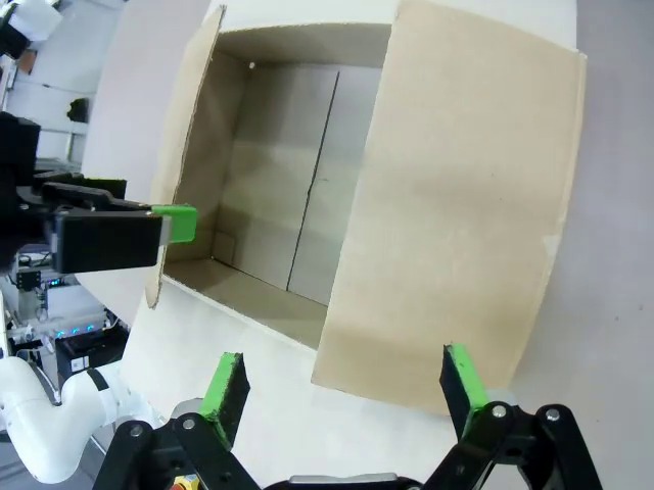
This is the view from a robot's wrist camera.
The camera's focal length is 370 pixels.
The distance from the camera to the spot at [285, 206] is 390 mm.
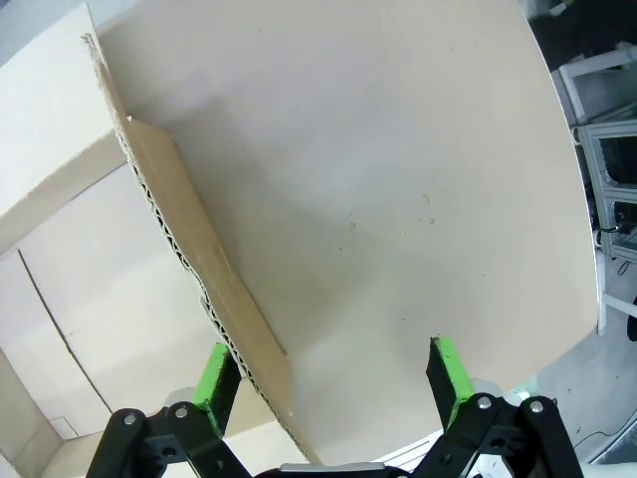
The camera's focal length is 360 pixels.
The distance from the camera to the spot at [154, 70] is 290 mm.
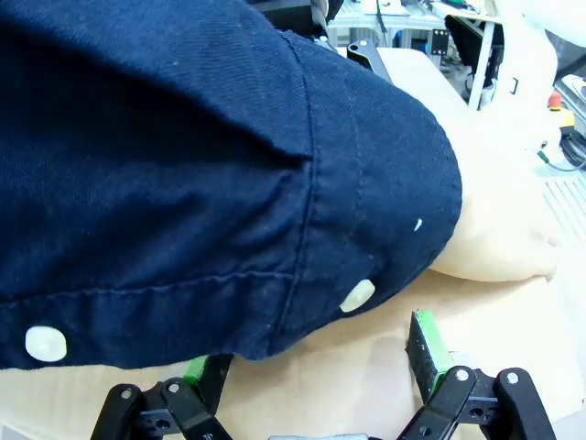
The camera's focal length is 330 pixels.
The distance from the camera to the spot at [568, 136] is 595 mm.
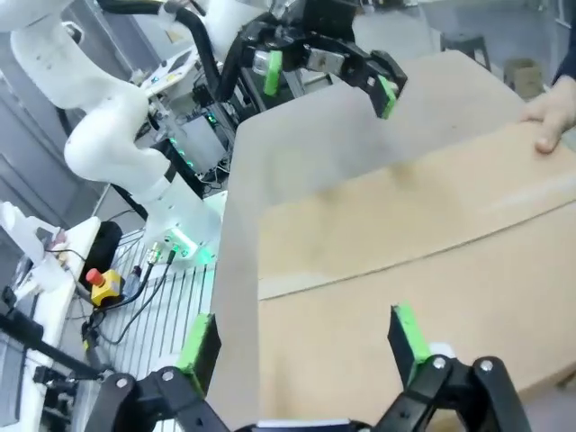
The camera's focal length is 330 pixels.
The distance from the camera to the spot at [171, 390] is 89 mm.
